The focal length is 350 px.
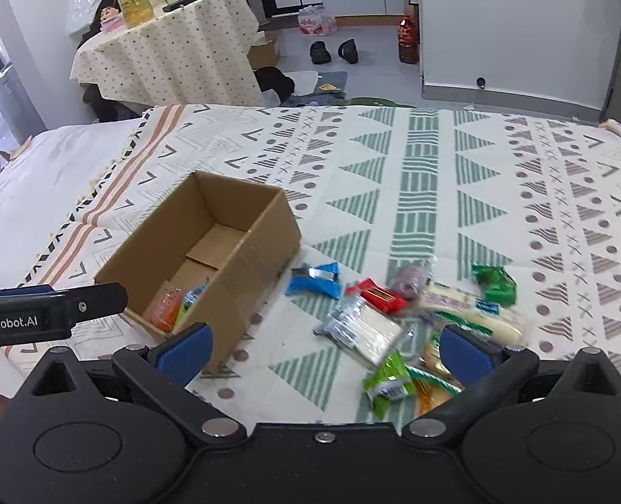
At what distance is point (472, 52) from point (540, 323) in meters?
1.462

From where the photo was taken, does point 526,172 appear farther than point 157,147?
No

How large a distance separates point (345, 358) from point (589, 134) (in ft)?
1.996

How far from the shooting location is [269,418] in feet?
1.068

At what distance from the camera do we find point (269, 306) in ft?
1.347

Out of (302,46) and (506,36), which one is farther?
(302,46)

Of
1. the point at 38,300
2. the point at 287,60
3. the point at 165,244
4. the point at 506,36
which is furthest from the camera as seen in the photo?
the point at 287,60

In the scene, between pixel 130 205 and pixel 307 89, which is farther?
pixel 307 89

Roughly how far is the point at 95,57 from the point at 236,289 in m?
0.894

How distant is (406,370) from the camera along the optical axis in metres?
0.295

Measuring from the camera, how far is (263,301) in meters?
0.415

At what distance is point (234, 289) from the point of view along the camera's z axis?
1.131 ft

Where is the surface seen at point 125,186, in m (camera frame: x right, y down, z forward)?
(-0.395, -0.136, 0.667)

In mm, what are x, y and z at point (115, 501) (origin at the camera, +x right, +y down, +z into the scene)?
(-29, 36, 35)

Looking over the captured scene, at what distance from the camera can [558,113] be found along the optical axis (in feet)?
4.194

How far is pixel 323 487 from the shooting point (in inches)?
1.73

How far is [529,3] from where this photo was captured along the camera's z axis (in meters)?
0.979

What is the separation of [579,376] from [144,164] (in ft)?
2.644

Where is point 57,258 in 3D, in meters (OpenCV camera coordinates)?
(-0.496, 0.017, 0.560)

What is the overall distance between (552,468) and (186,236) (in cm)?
48.4

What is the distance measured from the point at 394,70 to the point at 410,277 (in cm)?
175.7

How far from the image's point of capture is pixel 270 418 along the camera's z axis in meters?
0.325

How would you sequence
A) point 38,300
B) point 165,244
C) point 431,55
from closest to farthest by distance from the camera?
point 38,300, point 165,244, point 431,55
